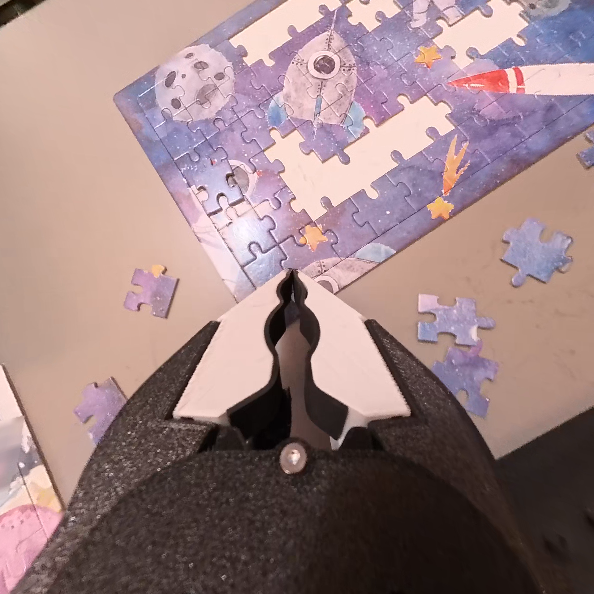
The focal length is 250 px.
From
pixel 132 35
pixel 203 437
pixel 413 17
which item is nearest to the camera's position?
pixel 203 437

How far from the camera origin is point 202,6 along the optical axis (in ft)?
0.624

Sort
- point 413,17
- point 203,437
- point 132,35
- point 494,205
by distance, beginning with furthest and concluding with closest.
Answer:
point 132,35 > point 413,17 > point 494,205 > point 203,437

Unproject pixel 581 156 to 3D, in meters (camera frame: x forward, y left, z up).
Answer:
(0.149, -0.170, 0.084)

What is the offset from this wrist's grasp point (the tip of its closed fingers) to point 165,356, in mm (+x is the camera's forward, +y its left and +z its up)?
(5, 84, -52)

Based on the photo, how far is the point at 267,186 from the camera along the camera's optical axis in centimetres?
16.7

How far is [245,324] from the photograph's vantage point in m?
0.094

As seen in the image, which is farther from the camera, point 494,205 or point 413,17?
point 413,17

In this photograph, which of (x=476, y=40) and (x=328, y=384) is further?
(x=476, y=40)

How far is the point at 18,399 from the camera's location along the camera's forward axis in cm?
16.3

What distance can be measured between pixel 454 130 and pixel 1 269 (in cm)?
32.3

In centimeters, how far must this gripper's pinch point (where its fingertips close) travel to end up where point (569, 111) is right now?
19.5

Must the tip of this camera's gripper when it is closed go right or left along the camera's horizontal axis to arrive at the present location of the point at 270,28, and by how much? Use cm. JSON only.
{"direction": "left", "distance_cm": 1.9}

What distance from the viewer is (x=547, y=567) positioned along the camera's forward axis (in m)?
0.107

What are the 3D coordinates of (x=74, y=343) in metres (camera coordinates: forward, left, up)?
(0.165, 0.147, -0.031)

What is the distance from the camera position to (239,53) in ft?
0.596

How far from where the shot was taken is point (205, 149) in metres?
0.174

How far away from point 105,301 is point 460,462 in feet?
0.659

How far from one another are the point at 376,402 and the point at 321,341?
0.086 feet

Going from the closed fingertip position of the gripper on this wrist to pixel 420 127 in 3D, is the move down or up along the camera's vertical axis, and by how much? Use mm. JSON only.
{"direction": "up", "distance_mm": 95}

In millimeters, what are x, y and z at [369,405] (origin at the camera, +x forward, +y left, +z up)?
(66, -19, -29)

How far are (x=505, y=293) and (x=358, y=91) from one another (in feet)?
0.526

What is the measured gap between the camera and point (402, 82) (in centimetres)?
16.7

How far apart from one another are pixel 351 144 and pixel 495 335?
147 millimetres

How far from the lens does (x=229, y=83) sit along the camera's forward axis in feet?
0.588

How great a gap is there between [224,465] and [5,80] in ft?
1.099

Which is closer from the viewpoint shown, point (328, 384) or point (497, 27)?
point (328, 384)
